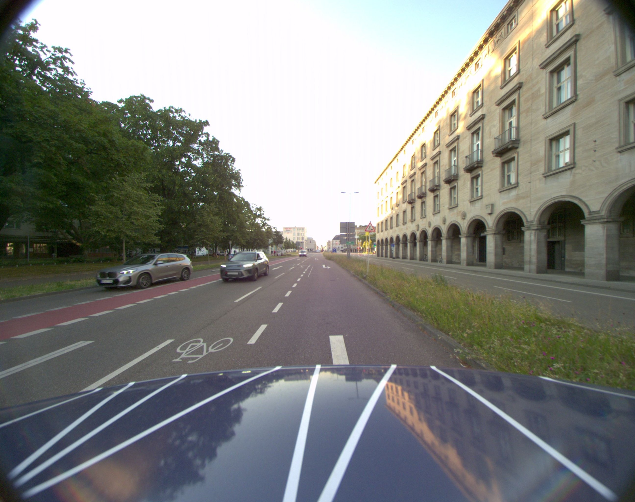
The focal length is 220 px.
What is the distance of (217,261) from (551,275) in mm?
36341

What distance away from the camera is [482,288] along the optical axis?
33.6 feet

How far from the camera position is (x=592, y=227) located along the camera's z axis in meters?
12.0

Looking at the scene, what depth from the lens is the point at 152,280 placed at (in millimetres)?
10563

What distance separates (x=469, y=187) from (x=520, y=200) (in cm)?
625

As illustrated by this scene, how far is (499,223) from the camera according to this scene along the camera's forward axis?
18578mm

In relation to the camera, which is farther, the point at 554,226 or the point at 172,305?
the point at 554,226

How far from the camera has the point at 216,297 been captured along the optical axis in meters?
8.43

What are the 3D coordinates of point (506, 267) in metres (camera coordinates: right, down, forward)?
(17.64, 1.28, 21.01)

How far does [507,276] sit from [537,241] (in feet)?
9.71

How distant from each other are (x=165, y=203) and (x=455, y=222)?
99.2 ft

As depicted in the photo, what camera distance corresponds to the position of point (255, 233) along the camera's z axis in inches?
1735

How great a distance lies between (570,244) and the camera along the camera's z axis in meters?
16.2

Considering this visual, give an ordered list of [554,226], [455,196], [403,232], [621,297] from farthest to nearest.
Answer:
[403,232] > [455,196] > [554,226] > [621,297]

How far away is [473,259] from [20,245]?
246 ft

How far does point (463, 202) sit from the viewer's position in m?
22.9

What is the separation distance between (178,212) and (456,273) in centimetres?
2802

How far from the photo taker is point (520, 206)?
16.4 metres

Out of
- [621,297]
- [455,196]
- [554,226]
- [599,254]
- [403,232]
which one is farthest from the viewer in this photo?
[403,232]

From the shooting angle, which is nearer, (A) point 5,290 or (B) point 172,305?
(B) point 172,305

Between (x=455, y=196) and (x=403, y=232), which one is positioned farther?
(x=403, y=232)

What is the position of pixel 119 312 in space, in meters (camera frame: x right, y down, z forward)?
(-5.81, 1.71, 6.50)

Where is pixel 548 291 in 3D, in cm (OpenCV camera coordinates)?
(1033, 169, 1001)
